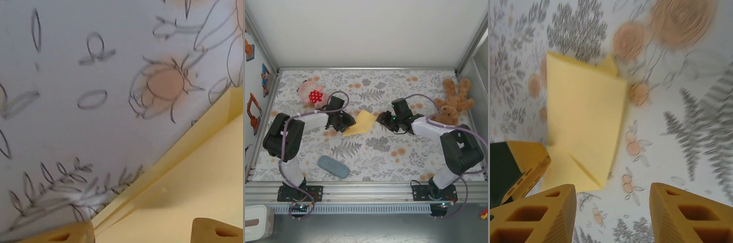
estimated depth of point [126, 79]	8.3 centimeters
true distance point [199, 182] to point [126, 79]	5.0 centimeters
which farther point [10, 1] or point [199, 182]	point [199, 182]
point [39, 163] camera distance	7.9 centimeters
